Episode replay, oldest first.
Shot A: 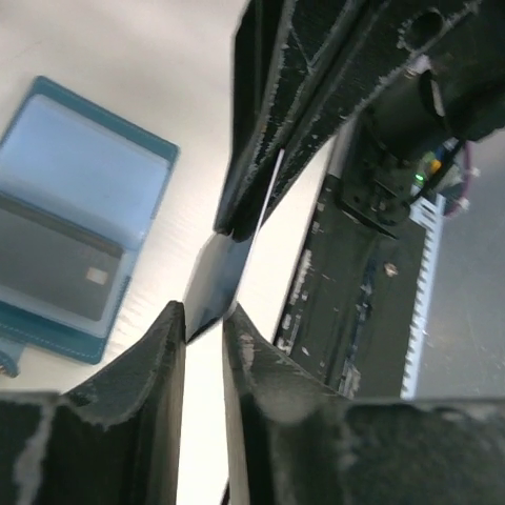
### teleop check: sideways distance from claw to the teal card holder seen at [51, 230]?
Around 89 millimeters to the left.

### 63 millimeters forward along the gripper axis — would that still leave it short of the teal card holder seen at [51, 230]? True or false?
True.

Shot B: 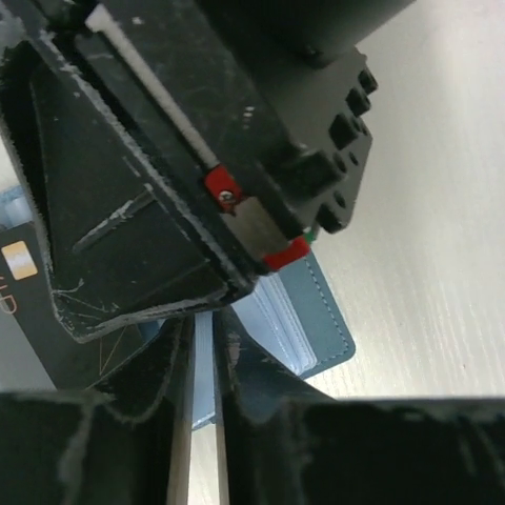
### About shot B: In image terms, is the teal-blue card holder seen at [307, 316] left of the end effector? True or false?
False.

